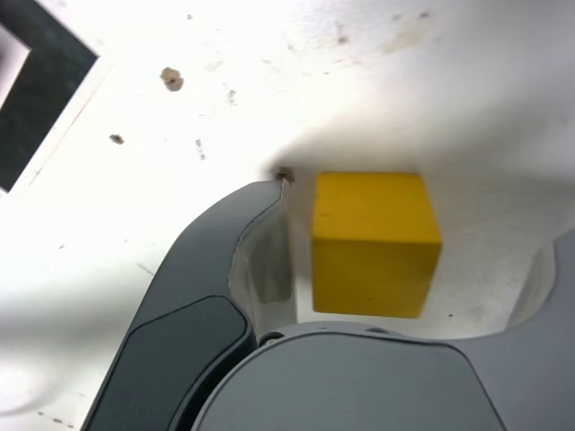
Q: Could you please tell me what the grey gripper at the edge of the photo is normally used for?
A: It is normally used for grasping, holding and moving objects.
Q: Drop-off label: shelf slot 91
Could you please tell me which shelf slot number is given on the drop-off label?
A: The drop-off label gives shelf slot 91.
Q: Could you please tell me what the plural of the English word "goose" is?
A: It is "geese".
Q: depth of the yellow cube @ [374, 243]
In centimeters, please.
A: 10.8 centimeters
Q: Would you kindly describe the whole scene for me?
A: A yellow block sits on a pale, marked surface, seen from close above. Grey gripper parts frame it along the lower part of the view and on either side. A dark strip shows at the upper left, and soft shadows fall across the surface.
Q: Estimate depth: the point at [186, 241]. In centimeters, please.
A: 9.3 centimeters
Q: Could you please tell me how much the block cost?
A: I'm sorry, but I can't tell the block's price from the photo.
